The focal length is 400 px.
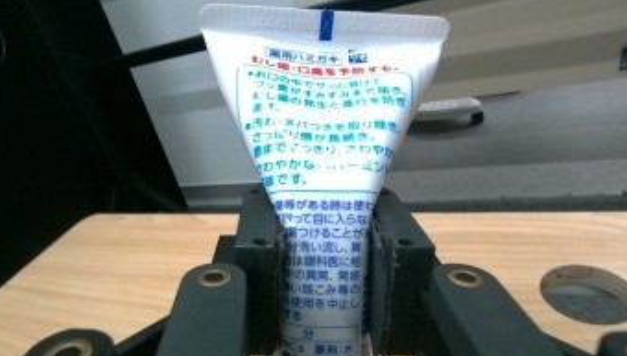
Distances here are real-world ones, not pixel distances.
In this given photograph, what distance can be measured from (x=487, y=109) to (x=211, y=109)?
1209 millimetres

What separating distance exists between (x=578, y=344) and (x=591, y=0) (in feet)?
3.591

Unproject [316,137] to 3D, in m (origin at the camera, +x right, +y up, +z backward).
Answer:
(0.000, 0.009, -0.092)

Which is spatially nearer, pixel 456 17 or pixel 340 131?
pixel 340 131

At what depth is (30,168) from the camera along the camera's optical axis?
3.706 ft

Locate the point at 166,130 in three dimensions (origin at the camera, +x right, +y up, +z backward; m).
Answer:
(-0.585, 0.192, -1.565)

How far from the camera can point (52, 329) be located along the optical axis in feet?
1.120

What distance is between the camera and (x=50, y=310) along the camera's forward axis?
36.4 centimetres

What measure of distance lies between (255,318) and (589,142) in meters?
1.668

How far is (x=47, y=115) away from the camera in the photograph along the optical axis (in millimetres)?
1168

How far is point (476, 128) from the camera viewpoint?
1714 millimetres

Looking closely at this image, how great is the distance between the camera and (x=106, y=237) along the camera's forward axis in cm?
46.6

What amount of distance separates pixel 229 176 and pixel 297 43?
5.123ft

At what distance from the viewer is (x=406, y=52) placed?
0.097 metres

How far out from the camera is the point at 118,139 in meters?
1.289

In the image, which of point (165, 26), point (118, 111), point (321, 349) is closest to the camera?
point (321, 349)

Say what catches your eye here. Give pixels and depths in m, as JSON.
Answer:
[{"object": "white toothpaste tube", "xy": [323, 135], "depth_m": 0.092}]

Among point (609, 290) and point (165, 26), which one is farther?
point (165, 26)
